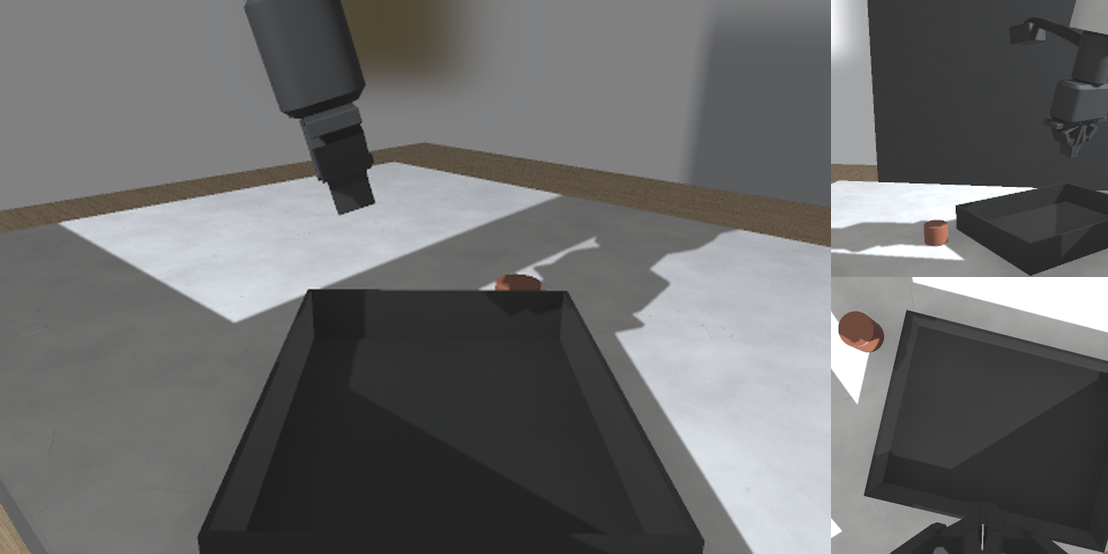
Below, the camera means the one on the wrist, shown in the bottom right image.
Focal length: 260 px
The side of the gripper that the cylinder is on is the left.
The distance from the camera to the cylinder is 9.3 inches.
